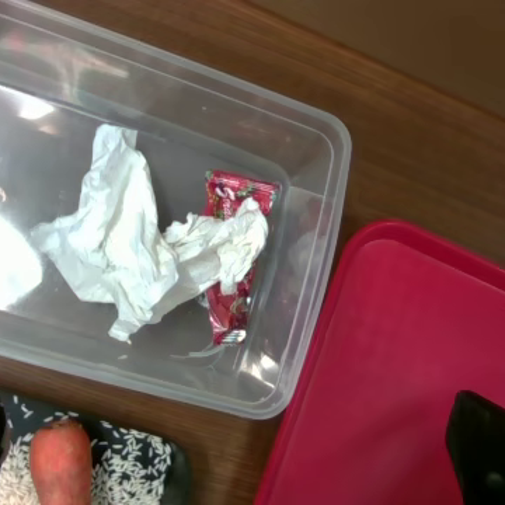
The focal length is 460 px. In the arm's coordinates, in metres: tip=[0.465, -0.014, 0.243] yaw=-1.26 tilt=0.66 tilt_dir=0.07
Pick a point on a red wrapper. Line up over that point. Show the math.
Red wrapper: pixel (232, 188)
Going straight down, the gripper lands at: (165, 358)
Gap right in the image ≈ 0.045 m
Gap up in the image ≈ 0.126 m
Image right, in the arm's axes = (cos(yaw), sin(yaw)) = (cos(-1.26), sin(-1.26)) = (0.306, -0.952)
Image up, in the arm's axes = (-sin(yaw), cos(yaw)) = (0.952, 0.306)
Move = gap right × image right + gap up × image up = 0.045 × (0.306, -0.952) + 0.126 × (0.952, 0.306) = (0.134, -0.004) m
Goal = tip + move = (0.465, -0.014) + (0.134, -0.004) = (0.599, -0.018) m
Distance to move = √(0.134² + (-0.004)²) = 0.134 m
Lined up already (within 0.02 m)? 0.134 ≥ 0.02, so no
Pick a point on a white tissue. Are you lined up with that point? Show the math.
White tissue: pixel (135, 268)
Going straight down, the gripper lands at: (165, 358)
Gap right in the image ≈ -0.024 m
Gap up in the image ≈ 0.059 m
Image right, in the arm's axes = (cos(yaw), sin(yaw)) = (cos(-1.26), sin(-1.26)) = (0.306, -0.952)
Image up, in the arm's axes = (-sin(yaw), cos(yaw)) = (0.952, 0.306)
Move = gap right × image right + gap up × image up = -0.024 × (0.306, -0.952) + 0.059 × (0.952, 0.306) = (0.049, 0.041) m
Goal = tip + move = (0.465, -0.014) + (0.049, 0.041) = (0.514, 0.027) m
Distance to move = √(0.049² + 0.041²) = 0.064 m
Lined up (within 0.02 m)? 0.064 ≥ 0.02, so no
